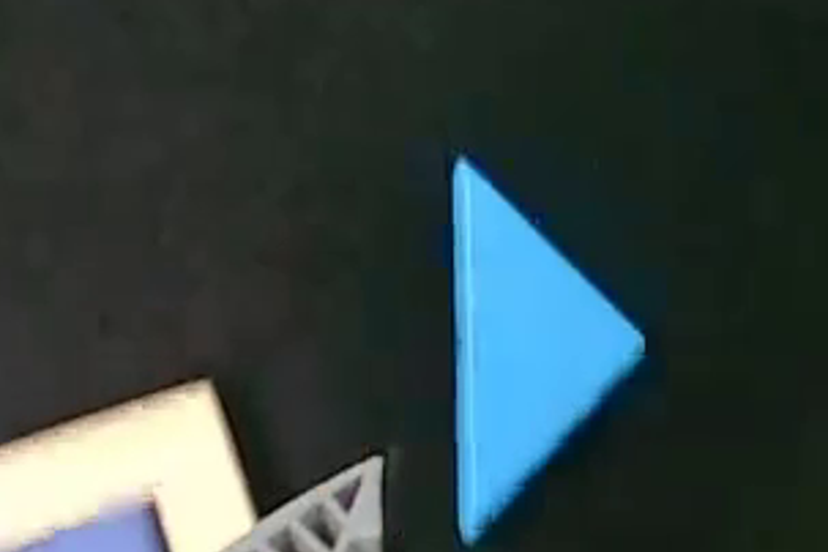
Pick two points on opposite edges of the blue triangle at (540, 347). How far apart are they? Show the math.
True span ≈ 2.5 cm
Endpoints: (454, 350), (642, 345)
Span in pixels = √((642 − 454)² + (350 − 345)²) = 188 px
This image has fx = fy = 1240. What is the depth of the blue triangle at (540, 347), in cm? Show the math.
Distance from the camera = focal length × true span ÷ span in pixels = 1240 × 2.5 ÷ 188 = 16.5 cm
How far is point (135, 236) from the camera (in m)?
0.157
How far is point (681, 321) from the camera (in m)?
0.166
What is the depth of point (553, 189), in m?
0.164
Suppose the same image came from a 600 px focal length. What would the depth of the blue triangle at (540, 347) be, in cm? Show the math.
Distance from the camera = focal length × true span ÷ span in pixels = 600 × 2.5 ÷ 188 = 8.0 cm
